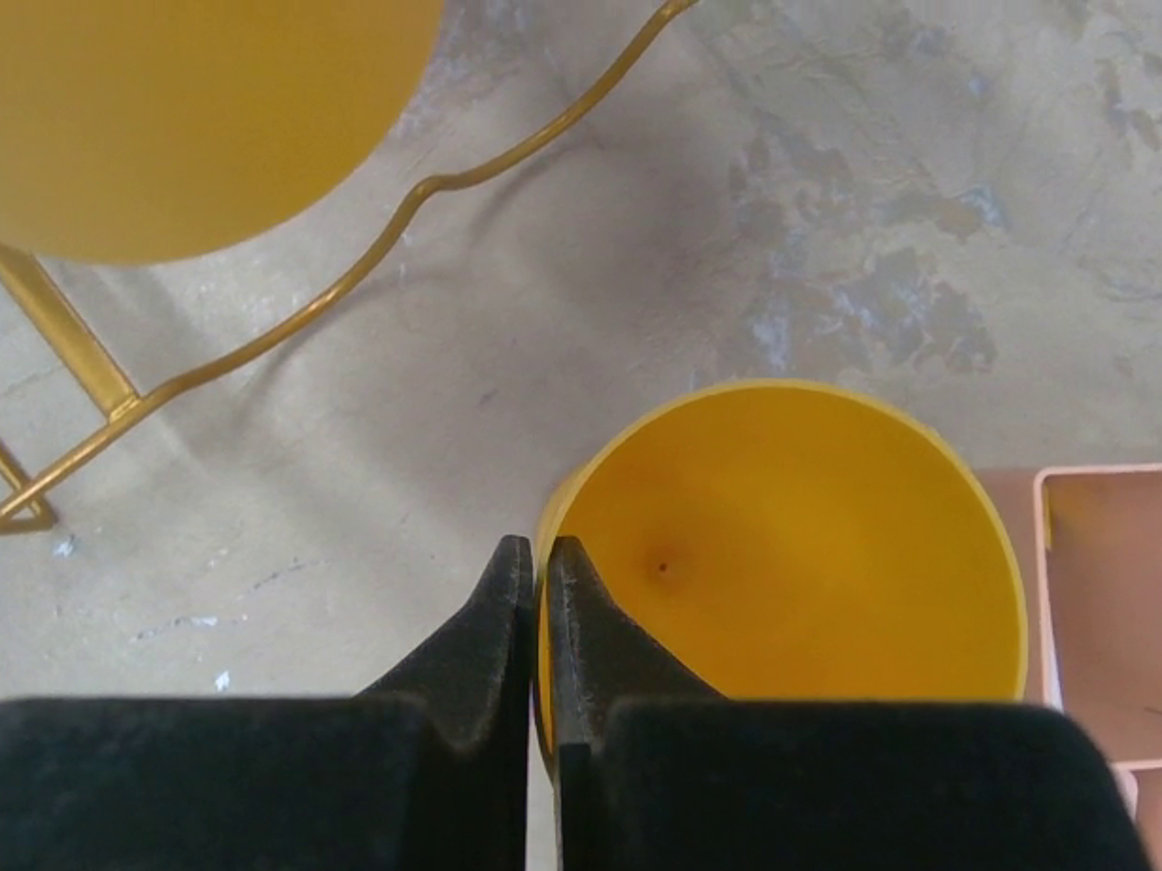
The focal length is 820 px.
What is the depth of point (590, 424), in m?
0.302
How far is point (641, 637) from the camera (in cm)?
9.6
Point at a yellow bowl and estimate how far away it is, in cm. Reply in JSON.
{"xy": [783, 520], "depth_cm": 17.4}
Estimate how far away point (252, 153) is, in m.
0.101
